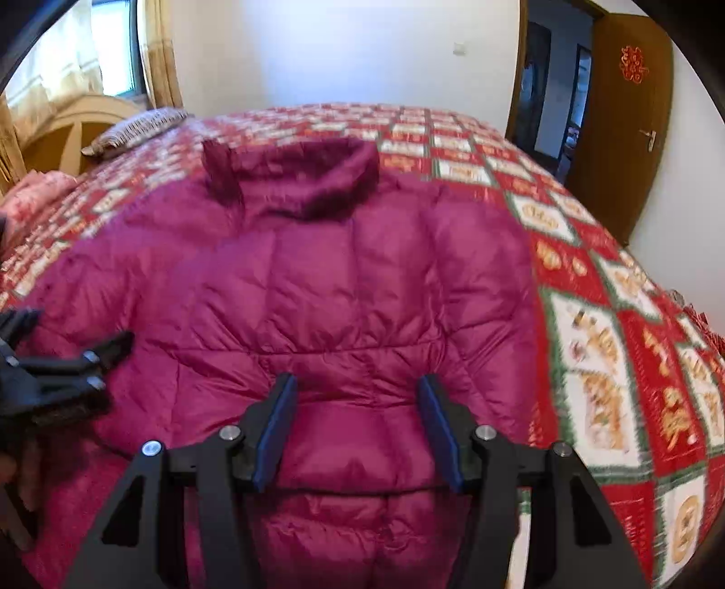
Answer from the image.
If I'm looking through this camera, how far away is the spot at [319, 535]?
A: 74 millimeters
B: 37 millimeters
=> A
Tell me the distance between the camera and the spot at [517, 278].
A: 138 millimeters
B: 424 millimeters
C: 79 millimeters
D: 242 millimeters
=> A
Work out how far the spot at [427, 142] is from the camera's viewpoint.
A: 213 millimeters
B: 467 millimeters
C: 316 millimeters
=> B
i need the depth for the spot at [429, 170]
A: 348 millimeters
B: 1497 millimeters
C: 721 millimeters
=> A
